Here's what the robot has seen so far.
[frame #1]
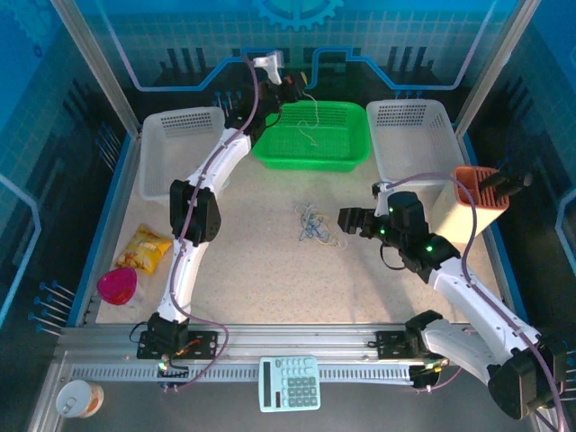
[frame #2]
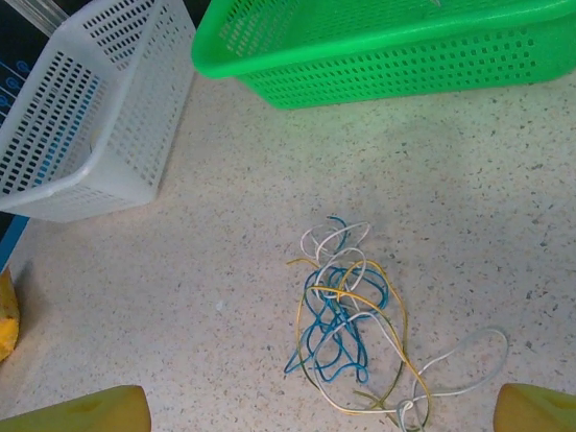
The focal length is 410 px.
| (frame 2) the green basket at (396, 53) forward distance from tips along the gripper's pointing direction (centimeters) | 27.3 |
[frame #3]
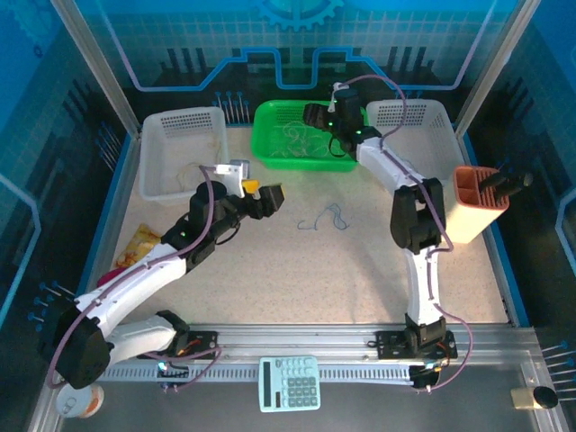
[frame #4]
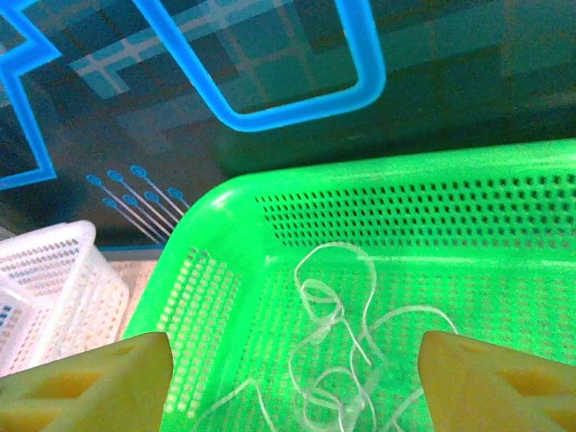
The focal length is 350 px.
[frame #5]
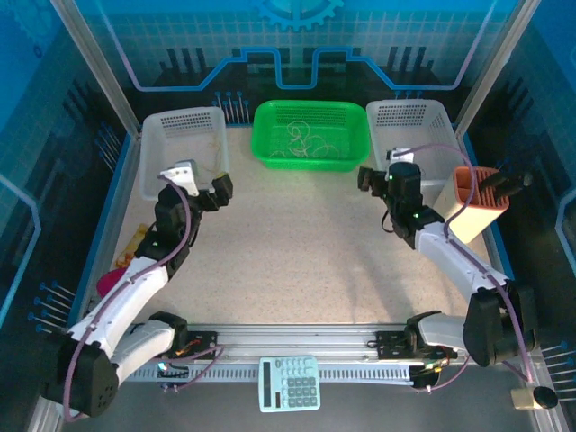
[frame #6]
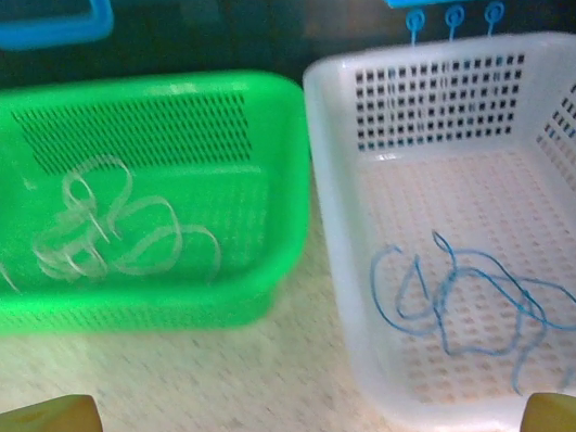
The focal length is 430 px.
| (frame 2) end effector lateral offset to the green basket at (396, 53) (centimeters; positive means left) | -5.9 |
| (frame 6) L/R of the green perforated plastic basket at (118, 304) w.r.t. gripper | left |
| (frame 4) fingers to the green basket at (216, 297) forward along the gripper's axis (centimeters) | 20.2 |
